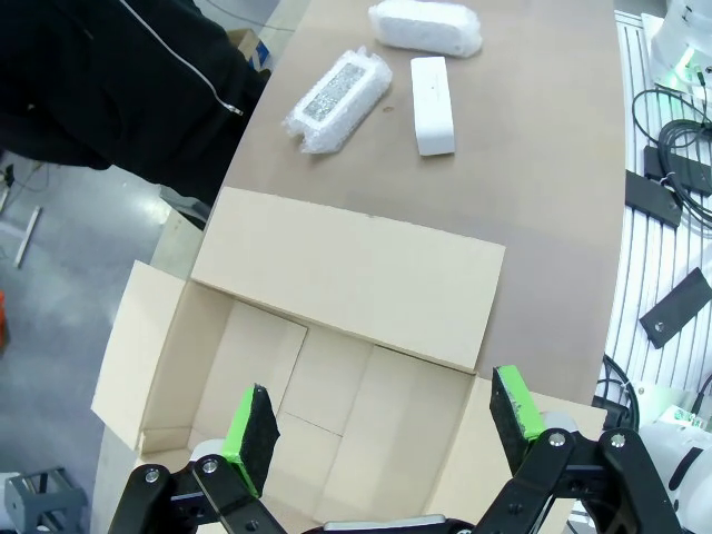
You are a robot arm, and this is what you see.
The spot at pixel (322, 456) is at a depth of 466 millimetres.
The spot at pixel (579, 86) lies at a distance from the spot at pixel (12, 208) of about 3810 millimetres.
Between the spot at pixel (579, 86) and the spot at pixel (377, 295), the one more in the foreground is the spot at pixel (377, 295).
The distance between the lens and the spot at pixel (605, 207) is 449 millimetres.
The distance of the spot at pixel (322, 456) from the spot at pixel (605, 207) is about 484 millimetres.
